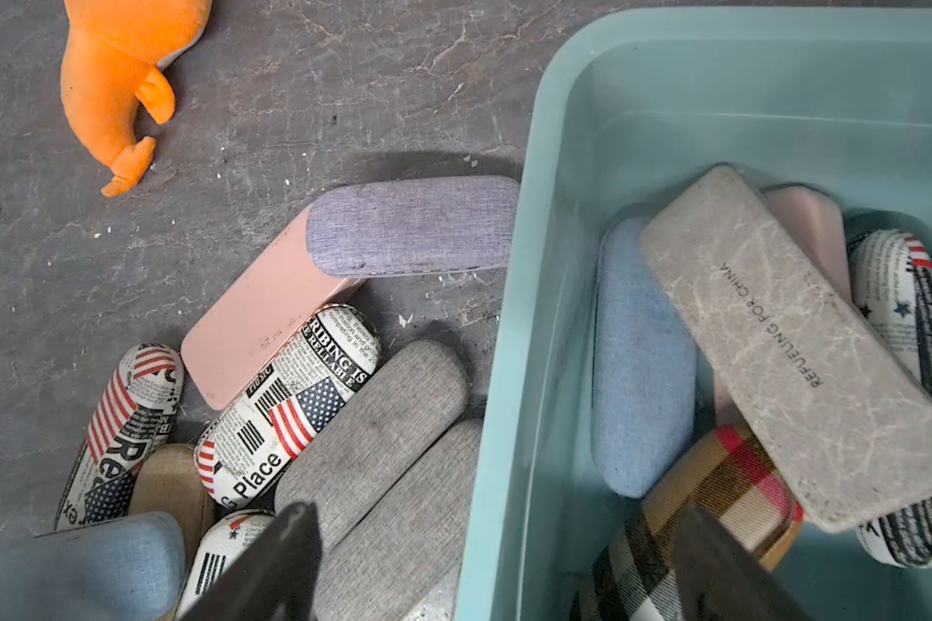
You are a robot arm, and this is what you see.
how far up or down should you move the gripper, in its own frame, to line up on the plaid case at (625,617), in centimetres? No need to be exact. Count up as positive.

-17

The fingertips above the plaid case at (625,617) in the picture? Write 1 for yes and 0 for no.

1

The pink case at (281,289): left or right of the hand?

left

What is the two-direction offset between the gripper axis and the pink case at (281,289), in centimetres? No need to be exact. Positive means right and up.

(-17, -11)

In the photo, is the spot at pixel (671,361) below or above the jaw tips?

above

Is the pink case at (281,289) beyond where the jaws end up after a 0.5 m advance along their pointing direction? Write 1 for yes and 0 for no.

0

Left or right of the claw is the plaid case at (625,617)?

right

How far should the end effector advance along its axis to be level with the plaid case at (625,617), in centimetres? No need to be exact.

8

